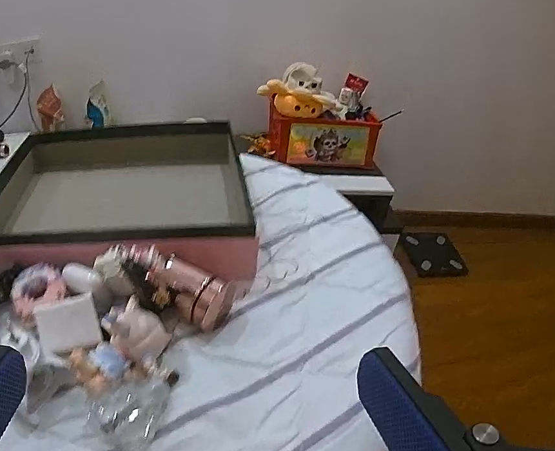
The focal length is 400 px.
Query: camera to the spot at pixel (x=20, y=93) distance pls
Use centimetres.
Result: 110.6 cm.
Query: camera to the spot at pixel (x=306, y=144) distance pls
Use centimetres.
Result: 117.7 cm.
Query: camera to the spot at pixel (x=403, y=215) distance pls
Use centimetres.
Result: 170.4 cm.
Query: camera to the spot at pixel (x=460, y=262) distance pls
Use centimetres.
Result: 156.4 cm.
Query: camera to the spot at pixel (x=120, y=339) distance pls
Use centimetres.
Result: 26.0 cm.
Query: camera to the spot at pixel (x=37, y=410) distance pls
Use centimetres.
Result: 22.2 cm.
